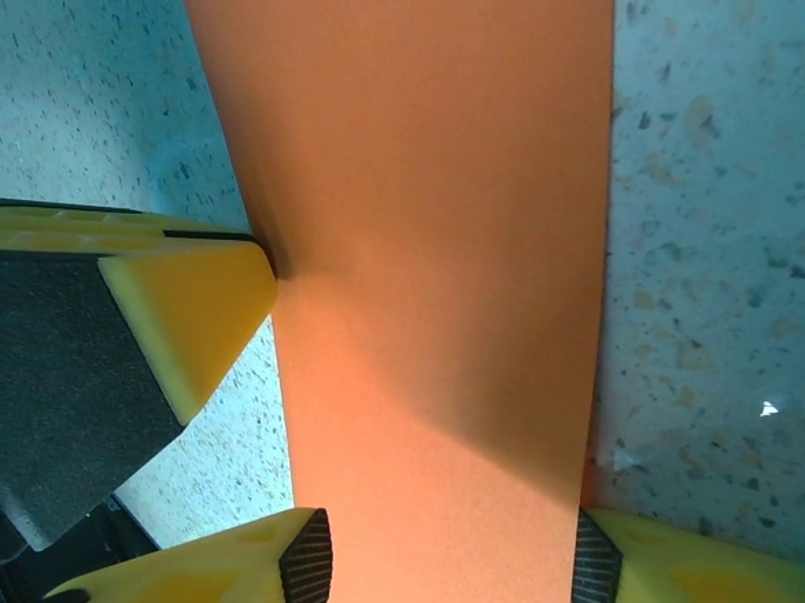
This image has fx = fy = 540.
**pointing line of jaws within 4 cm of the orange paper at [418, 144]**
no

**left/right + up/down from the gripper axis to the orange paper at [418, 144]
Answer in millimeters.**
5 mm to the left; 61 mm up

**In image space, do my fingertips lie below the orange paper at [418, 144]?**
yes

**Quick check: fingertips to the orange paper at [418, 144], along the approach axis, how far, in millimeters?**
~28 mm

